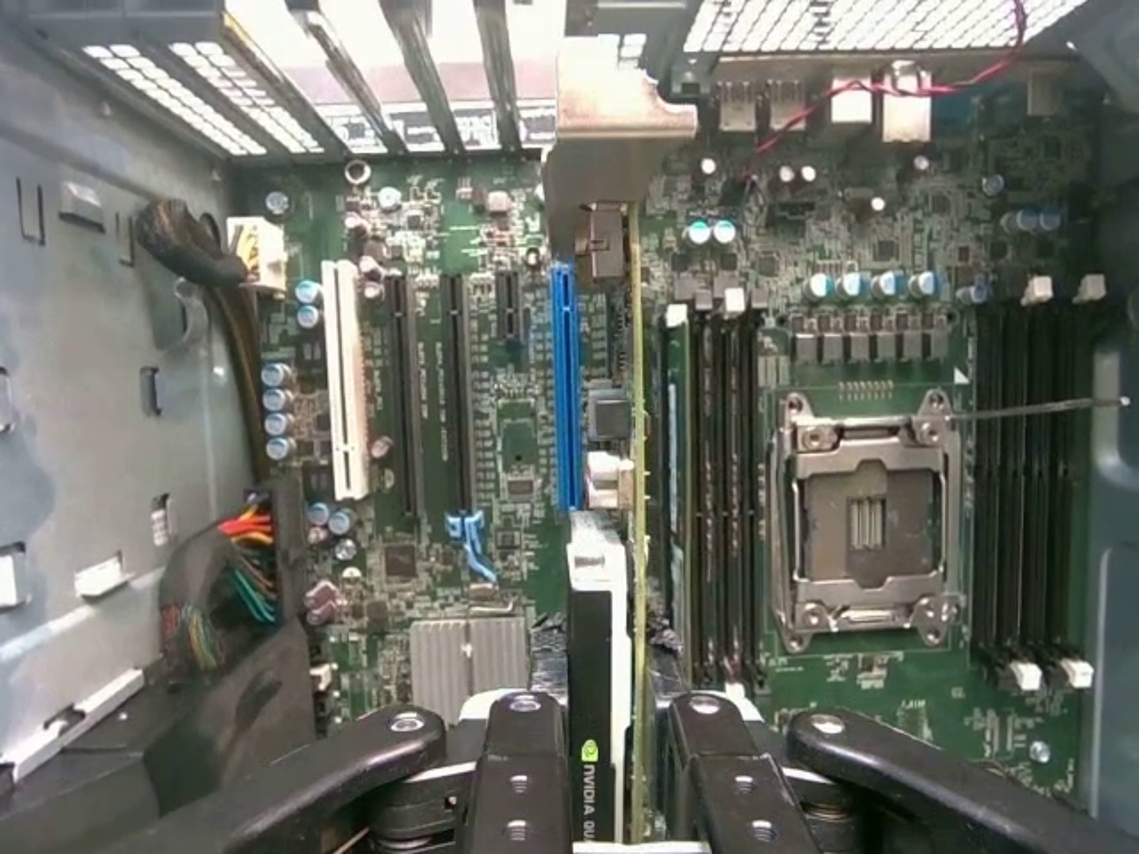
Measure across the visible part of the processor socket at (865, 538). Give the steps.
Actual span ≈ 8.3 cm
Edges: (863, 418), (867, 628)
Span in the image = √((867 - 863)² + (628 - 418)²) = 210 px
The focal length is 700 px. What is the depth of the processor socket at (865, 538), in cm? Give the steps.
Distance from the camera = focal length × actual span / span in the image = 700 × 8.3 / 210 = 27.7 cm
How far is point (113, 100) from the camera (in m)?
0.19
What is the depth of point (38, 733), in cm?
15.5
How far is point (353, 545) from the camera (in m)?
0.27
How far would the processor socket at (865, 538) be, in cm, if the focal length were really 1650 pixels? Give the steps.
Distance from the camera = focal length × actual span / span in the image = 1650 × 8.3 / 210 = 65.2 cm
